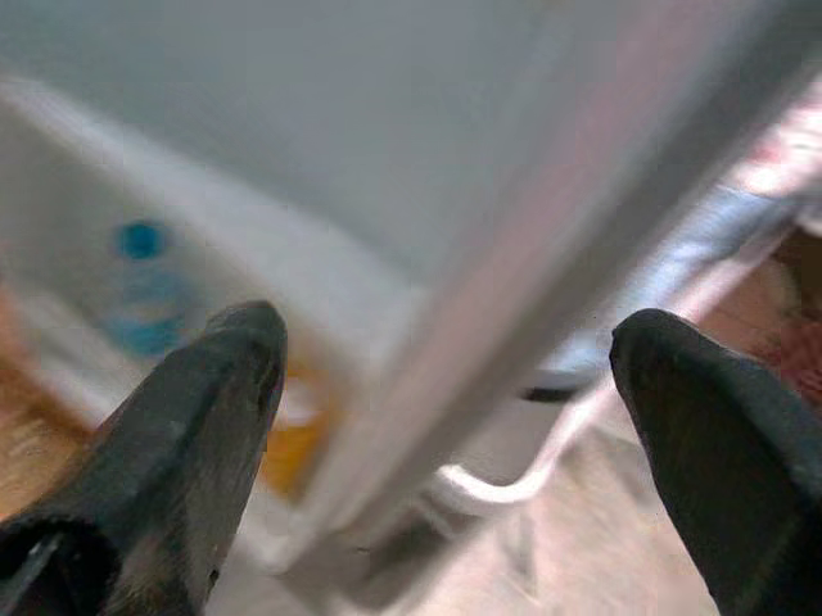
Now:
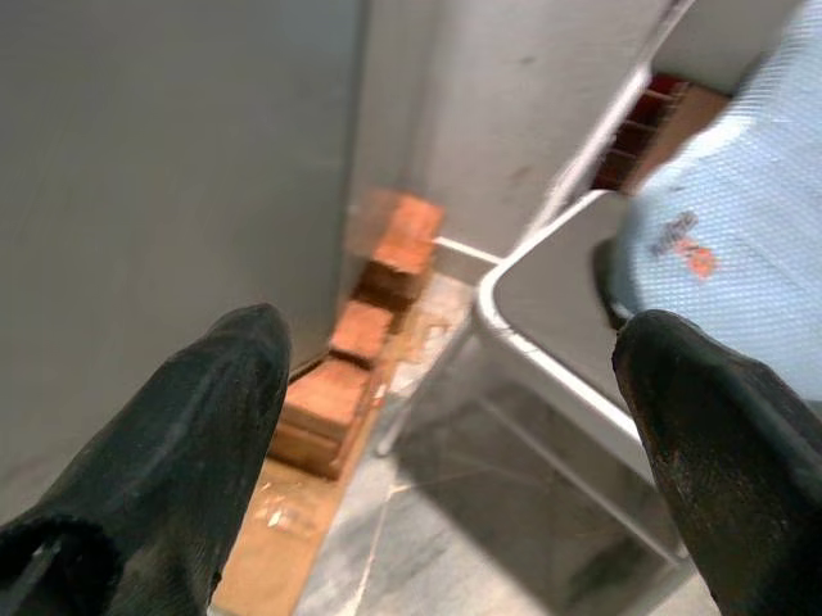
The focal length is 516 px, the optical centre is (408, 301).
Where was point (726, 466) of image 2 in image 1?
on the gripper
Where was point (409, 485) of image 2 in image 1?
hidden
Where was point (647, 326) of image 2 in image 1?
on the gripper
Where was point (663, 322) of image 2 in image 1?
on the gripper
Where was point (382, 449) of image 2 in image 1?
hidden
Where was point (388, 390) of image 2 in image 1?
hidden
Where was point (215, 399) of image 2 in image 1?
on the gripper
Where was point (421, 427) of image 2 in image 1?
hidden
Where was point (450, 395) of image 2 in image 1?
hidden
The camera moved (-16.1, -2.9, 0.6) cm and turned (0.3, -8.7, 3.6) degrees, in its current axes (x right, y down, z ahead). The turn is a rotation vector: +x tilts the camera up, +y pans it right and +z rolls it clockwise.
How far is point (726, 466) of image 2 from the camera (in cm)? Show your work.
Same point in image 1: it moves with the camera, so can't triangulate
Depth by eye ≈ 6.9 cm
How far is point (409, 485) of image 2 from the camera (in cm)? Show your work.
Same point in image 1: hidden, so can't triangulate
Depth by eye ≈ 80.7 cm
